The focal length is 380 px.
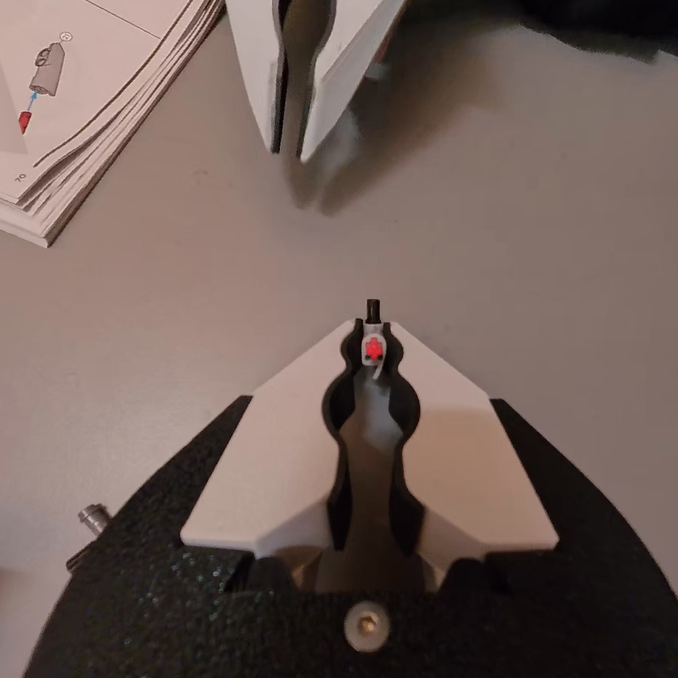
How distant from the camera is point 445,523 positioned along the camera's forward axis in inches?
2.49

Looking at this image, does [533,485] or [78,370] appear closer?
[533,485]

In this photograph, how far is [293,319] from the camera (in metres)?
0.15

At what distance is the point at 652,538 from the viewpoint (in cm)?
13.8

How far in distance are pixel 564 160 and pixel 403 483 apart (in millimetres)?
205

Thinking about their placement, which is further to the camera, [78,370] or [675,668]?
[78,370]

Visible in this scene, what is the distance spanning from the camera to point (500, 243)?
6.92 inches

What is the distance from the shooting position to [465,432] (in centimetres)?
8.3

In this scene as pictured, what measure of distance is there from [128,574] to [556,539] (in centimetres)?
7.0

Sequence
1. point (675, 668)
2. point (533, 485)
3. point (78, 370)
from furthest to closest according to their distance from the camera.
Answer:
point (78, 370)
point (533, 485)
point (675, 668)

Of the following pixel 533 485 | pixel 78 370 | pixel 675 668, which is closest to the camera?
pixel 675 668

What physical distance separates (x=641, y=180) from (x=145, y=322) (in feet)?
0.83

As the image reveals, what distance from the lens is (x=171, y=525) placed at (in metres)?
0.07

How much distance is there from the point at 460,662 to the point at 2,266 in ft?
0.60

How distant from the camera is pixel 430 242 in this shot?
0.17 meters

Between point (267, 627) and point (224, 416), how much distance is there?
0.05 meters

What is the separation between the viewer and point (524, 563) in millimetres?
56

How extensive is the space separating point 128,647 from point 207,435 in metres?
0.04

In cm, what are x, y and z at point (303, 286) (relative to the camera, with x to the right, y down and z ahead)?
(-1.3, -2.1, 15.9)

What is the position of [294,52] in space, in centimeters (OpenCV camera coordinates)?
(-2.0, -13.7, 19.7)

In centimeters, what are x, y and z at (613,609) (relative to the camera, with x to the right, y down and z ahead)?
(4.0, 4.0, 4.9)

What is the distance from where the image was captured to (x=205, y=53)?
0.19 meters
